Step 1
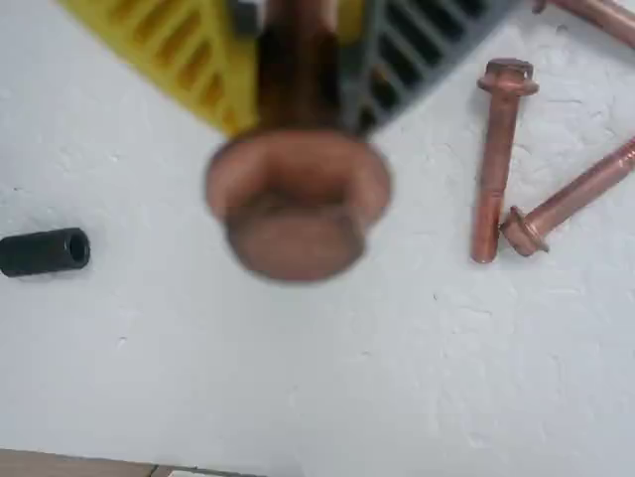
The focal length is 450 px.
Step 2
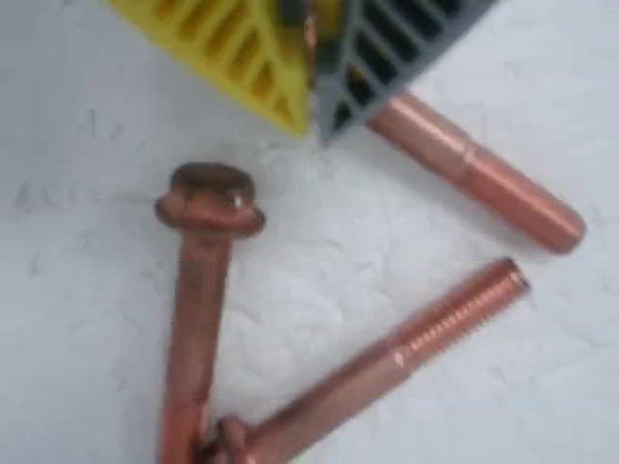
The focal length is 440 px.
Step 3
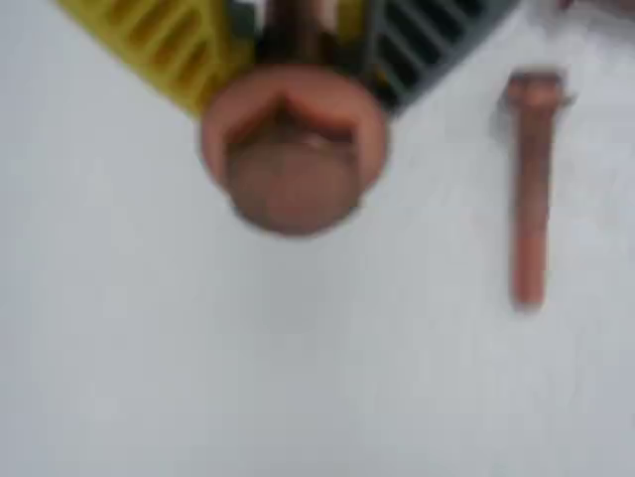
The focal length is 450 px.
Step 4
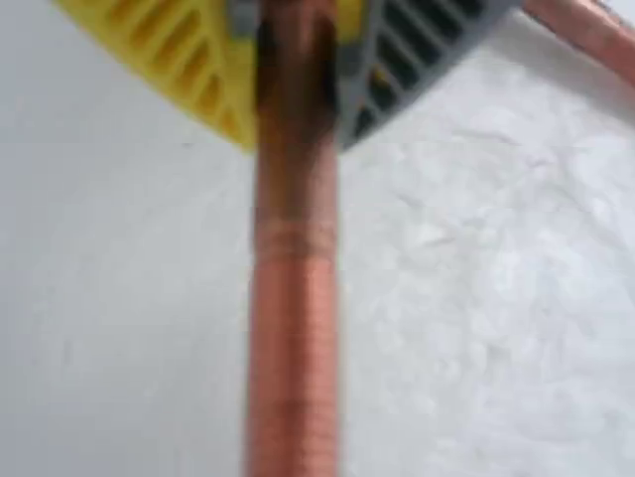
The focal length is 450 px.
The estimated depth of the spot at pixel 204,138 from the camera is 0.158 metres.
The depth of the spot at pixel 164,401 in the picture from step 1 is 0.293 metres.
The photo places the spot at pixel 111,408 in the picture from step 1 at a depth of 0.290 metres.
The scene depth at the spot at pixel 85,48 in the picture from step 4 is 0.146 metres.
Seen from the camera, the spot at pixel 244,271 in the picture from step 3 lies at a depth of 0.295 metres.
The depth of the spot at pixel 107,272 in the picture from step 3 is 0.293 metres.
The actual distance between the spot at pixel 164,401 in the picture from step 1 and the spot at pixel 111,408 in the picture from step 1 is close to 0.033 metres.
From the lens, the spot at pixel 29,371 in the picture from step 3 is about 0.266 metres away.
